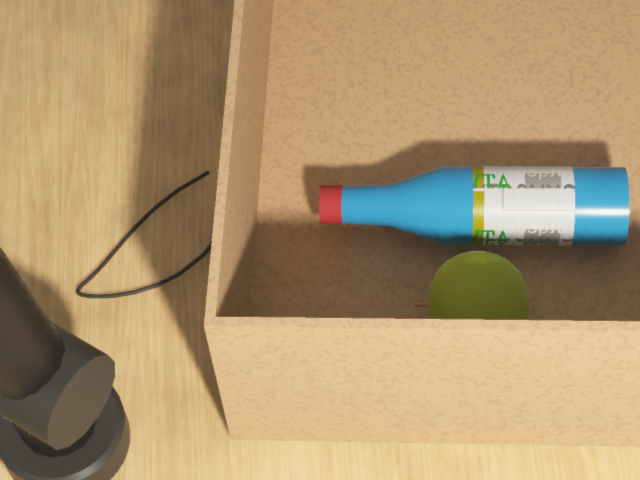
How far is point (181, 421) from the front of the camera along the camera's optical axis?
1115 millimetres

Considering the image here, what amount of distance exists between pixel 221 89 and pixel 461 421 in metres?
0.379

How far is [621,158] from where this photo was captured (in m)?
1.216

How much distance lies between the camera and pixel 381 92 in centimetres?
126.4

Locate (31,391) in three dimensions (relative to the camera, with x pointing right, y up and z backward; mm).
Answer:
(-185, -97, -976)

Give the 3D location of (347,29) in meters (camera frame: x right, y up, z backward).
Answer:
(0.024, 0.180, -1.303)

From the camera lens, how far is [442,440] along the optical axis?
109.1 cm

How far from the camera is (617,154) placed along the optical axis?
1.219 meters

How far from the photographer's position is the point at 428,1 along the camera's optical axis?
131.5cm

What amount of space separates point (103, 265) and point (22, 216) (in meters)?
0.086

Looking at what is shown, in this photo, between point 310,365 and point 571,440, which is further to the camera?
point 571,440

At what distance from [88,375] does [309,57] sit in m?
0.405

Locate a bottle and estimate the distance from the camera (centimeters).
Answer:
(493, 205), 113.3 centimeters

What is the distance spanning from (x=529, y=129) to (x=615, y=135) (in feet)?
0.226

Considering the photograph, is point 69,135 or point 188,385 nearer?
point 188,385

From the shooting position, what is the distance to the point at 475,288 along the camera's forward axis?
1.069 m

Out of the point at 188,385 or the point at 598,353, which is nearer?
the point at 598,353

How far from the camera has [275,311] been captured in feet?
3.797
